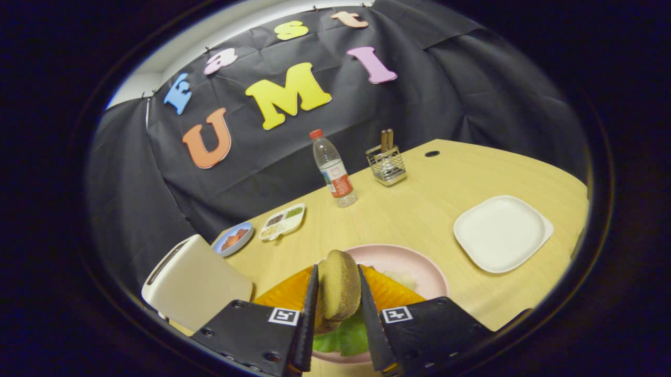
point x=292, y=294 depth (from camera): 9 centimeters
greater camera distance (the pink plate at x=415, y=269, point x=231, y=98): point x=231, y=98
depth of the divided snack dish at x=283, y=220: 51 centimeters
